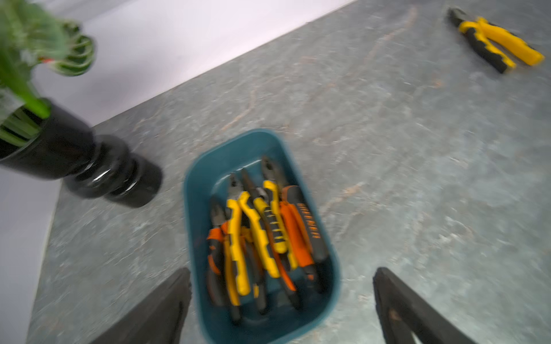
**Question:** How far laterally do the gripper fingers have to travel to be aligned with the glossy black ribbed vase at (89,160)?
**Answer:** 27.2 centimetres to the left

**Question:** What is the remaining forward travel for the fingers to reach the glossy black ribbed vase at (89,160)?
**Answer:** 19.2 centimetres

